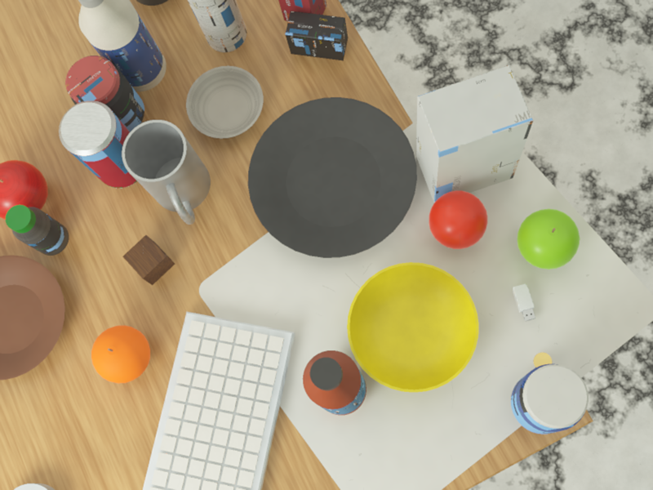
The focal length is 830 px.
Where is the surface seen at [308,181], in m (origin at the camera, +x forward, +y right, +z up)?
(1.009, -0.022, 0.077)

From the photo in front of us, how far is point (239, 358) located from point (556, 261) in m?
0.371

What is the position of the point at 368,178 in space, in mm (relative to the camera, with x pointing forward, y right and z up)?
(1002, 51, 80)

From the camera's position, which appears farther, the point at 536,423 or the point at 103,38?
the point at 103,38

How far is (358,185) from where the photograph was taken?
1.001 metres

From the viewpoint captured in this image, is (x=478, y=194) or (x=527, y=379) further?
(x=478, y=194)

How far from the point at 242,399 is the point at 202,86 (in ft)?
1.289

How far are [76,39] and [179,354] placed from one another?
1.475 ft

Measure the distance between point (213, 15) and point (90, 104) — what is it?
179mm

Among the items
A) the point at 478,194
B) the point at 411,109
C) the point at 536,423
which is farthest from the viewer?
the point at 411,109

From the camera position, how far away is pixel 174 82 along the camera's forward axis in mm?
1066

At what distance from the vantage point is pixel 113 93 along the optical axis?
96.3 centimetres

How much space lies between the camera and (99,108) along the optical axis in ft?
3.051

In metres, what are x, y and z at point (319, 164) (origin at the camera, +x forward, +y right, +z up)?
(1.013, -0.008, 0.098)

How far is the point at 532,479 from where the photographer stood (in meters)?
1.478

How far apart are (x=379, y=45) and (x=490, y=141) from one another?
3.073 feet

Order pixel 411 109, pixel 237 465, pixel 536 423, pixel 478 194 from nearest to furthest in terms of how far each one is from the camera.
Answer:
pixel 536 423, pixel 237 465, pixel 478 194, pixel 411 109

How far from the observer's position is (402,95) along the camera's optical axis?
1.690 metres

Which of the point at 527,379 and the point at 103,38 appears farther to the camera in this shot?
the point at 103,38

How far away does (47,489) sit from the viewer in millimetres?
932

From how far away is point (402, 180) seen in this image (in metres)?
0.984

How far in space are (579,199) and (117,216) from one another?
3.092ft

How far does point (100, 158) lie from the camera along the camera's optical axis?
936mm
